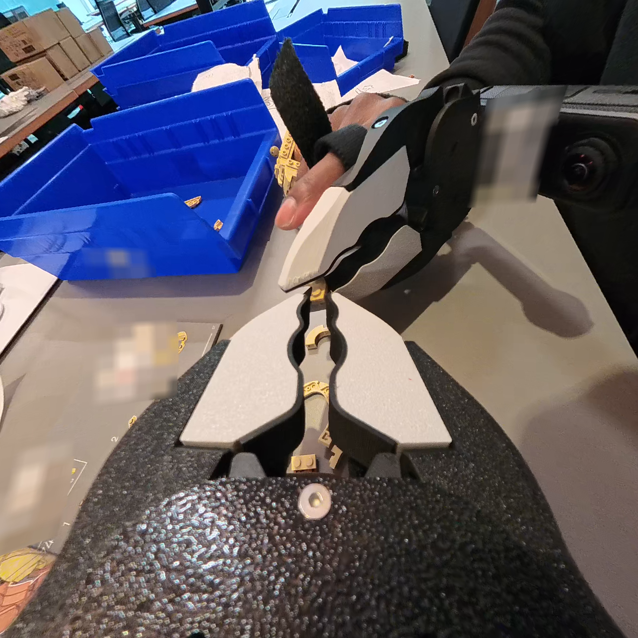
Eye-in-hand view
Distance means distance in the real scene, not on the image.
How far is it from point 181,428 over to point 634,93? Answer: Around 19.9 centimetres.
Less than 4 centimetres from the camera: is that where point 397,457 is? (Y/N) Answer: N.
Is point 426,204 nearer the camera than point 307,372 is? (Y/N) Answer: Y.
So is point 574,42 further from the camera than 10 centimetres, would you say? (Y/N) Answer: Y.
I'd like the distance from the camera to point 498,301. Answer: Around 20.4 centimetres.
Give me the depth of point 181,428. Answer: Around 6.5 centimetres.
